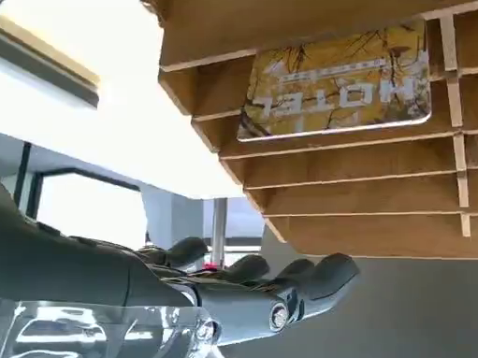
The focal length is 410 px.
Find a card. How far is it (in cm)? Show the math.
Position in the image: (340, 80)
Endpoints: (247, 90), (428, 70)
Span in the image = sqrt((428 - 247)**2 + (90 - 70)**2) = 182 px
Actual span ~ 5.2 cm
Distance = focal length * actual span / span in the image = 410 * 5.2 / 182 = 11.7 cm
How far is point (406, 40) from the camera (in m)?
0.110
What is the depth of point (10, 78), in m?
0.282
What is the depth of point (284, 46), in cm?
12.9
